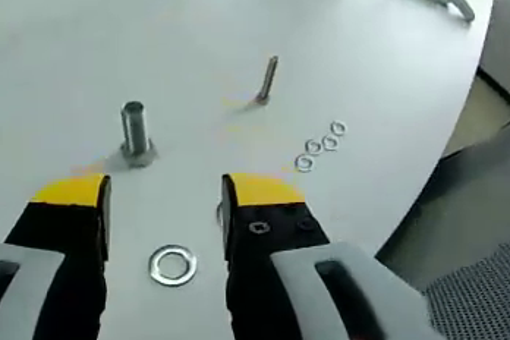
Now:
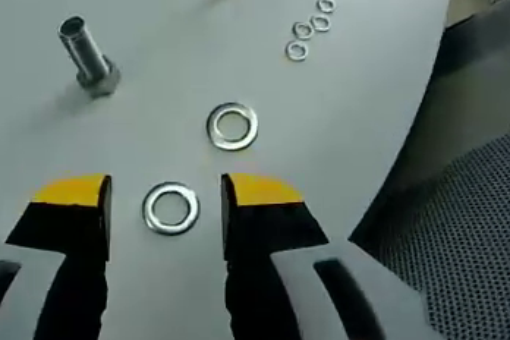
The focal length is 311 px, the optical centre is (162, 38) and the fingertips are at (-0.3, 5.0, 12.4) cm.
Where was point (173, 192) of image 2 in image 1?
[177, 253]
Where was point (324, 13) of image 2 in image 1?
[335, 135]
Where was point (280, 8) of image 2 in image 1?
[298, 125]
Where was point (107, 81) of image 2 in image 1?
[145, 156]
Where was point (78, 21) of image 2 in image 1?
[139, 105]
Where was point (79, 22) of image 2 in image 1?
[140, 107]
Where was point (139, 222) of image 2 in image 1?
[145, 273]
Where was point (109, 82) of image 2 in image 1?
[146, 157]
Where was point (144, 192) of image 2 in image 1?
[151, 251]
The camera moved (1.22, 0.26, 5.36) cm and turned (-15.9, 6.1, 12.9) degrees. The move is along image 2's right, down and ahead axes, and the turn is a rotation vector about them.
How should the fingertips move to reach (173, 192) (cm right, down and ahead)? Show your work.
Match in image 1: (177, 253)
Lens distortion: too large to triangulate
Depth by eye: about 18.4 cm
Right of the camera: about 0.8 cm
Down from the camera: about 10.0 cm
Offset = (right, down, depth) - fingertips = (0.8, 10.0, 18.4) - (-0.3, 5.0, 12.4) = (1.1, 5.0, 6.0) cm
Between the fingers? no
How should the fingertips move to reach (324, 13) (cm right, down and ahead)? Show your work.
Match in image 1: (335, 135)
Lens distortion: too large to triangulate
Depth by eye: about 25.9 cm
Right of the camera: about 15.0 cm
Down from the camera: about -2.2 cm
Offset = (right, down, depth) - fingertips = (15.0, -2.2, 25.9) - (-0.3, 5.0, 12.4) = (15.3, -7.2, 13.5) cm
Between the fingers? no
